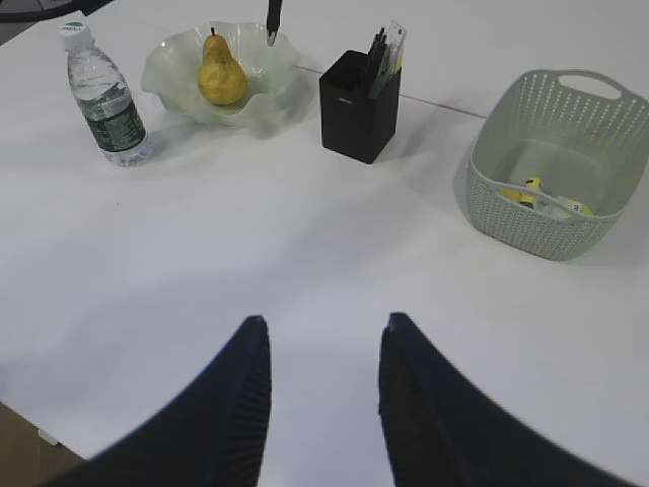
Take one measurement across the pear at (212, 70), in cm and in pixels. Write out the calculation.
Real size ~ 5.7 cm
Edge pixels: (198, 79), (234, 59)
Apparent size = sqrt((234 - 198)**2 + (79 - 59)**2) = 41 px
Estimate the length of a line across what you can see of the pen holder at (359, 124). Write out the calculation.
Real size ~ 12.5 cm
Edge pixels: (353, 157), (362, 53)
Apparent size = sqrt((362 - 353)**2 + (157 - 53)**2) = 104 px
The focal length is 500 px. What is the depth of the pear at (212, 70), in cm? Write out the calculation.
Depth = focal length * real size / apparent size = 500 * 5.7 / 41 = 69.5 cm
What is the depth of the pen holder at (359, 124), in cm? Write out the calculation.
Depth = focal length * real size / apparent size = 500 * 12.5 / 104 = 60.1 cm
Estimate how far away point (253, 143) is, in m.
0.667
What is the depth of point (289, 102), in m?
0.719
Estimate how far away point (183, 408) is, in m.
0.079
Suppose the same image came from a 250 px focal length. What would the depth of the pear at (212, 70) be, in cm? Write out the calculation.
Depth = focal length * real size / apparent size = 250 * 5.7 / 41 = 34.8 cm
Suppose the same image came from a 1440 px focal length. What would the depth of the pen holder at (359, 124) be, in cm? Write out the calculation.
Depth = focal length * real size / apparent size = 1440 * 12.5 / 104 = 173.1 cm
